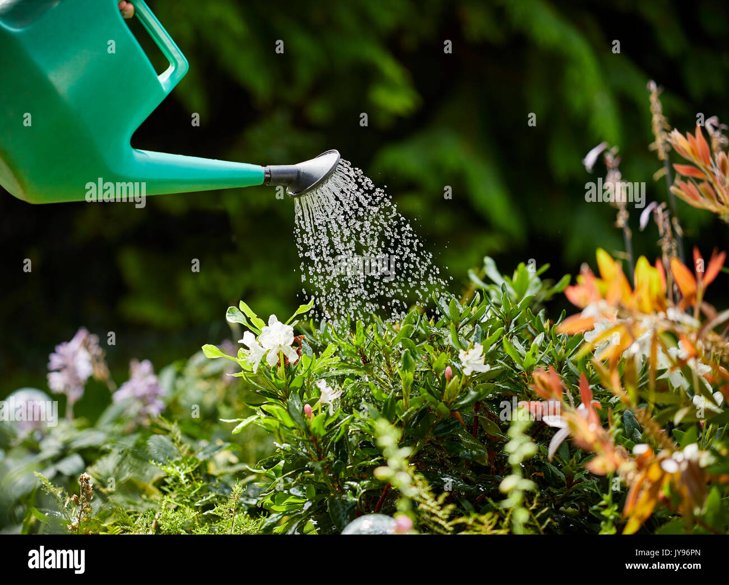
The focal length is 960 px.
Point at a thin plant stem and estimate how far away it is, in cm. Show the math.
Pixel: (673, 210)
Edges: (665, 158), (682, 262)
Span in the image = sqrt((682 - 665)^2 + (262 - 158)^2) = 105 px
Actual span ≈ 14.8 cm
Depth = focal length * actual span / span in the image = 960 * 14.8 / 105 = 135.3 cm
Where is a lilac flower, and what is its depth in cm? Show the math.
Pixel: (70, 366)
Edges: (68, 404), (81, 327)
Span in the image = sqrt((81 - 68)^2 + (404 - 327)^2) = 78 px
Actual span ≈ 12.9 cm
Depth = focal length * actual span / span in the image = 960 * 12.9 / 78 = 158.8 cm
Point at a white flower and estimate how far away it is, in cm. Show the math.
Pixel: (690, 362)
Edges: (668, 354), (710, 386)
Span in the image = sqrt((710 - 668)^2 + (386 - 354)^2) = 53 px
Actual span ≈ 5.2 cm
Depth = focal length * actual span / span in the image = 960 * 5.2 / 53 = 94.2 cm
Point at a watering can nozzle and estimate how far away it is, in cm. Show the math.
Pixel: (303, 174)
Edges: (264, 183), (338, 163)
Span in the image = sqrt((338 - 264)^2 + (183 - 163)^2) = 77 px
Actual span ≈ 8.8 cm
Depth = focal length * actual span / span in the image = 960 * 8.8 / 77 = 109.7 cm
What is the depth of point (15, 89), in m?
0.98
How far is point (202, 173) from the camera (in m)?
1.08
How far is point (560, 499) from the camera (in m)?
1.02
